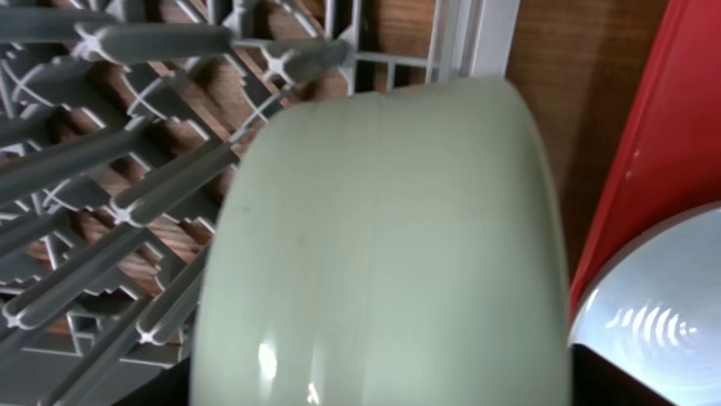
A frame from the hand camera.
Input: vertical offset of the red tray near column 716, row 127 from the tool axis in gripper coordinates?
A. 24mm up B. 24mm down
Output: A
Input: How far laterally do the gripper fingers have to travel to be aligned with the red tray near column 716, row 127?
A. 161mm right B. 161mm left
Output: A
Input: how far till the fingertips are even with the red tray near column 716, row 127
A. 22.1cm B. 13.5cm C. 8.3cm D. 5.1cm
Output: B
